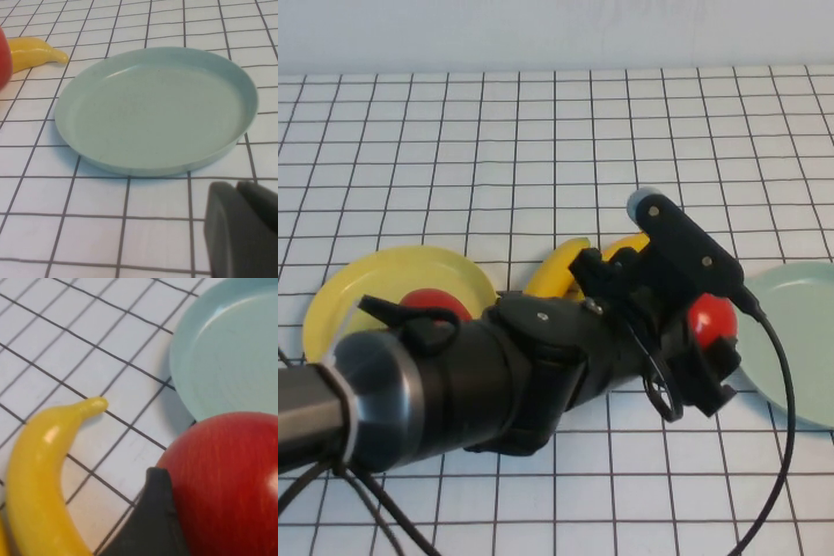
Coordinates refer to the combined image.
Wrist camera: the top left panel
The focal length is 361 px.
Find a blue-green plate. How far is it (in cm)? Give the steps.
Position in the image: (159, 105)
Endpoints: (55, 111), (256, 111)
Size in the image = 256 − 55 = 201 px
Real size ≈ 19.2 cm
Distance from the camera = focal length × real size / size in the image = 361 × 19.2 / 201 = 34.5 cm
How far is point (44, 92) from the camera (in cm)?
44.0
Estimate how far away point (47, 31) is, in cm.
56.7
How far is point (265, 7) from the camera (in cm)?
49.0
